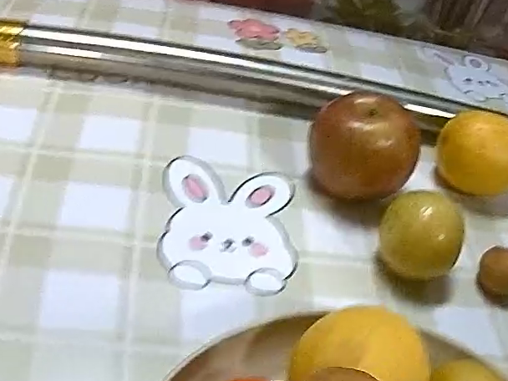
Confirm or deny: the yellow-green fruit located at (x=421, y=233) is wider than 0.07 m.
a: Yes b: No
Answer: b
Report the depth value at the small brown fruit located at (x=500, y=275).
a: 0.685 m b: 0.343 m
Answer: b
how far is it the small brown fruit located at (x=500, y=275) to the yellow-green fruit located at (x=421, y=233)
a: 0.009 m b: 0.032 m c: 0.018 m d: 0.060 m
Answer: d
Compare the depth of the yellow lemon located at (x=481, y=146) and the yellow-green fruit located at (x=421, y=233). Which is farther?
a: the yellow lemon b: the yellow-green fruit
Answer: a
